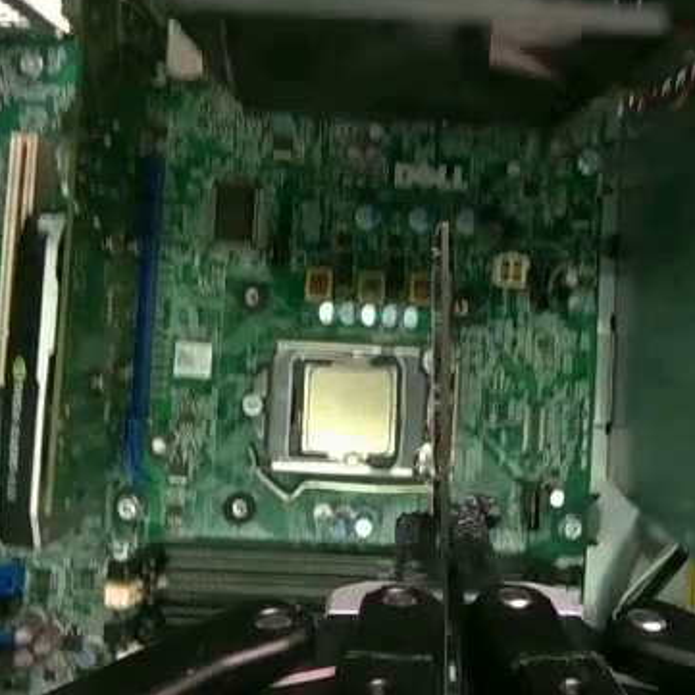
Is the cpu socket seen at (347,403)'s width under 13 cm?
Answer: Yep.
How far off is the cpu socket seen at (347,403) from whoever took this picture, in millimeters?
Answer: It's roughly 269 mm from the lens.
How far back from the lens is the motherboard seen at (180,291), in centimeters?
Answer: The depth is 27.5 cm.
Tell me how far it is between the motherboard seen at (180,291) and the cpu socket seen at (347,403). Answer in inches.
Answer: Around 2.8 in, point to point.
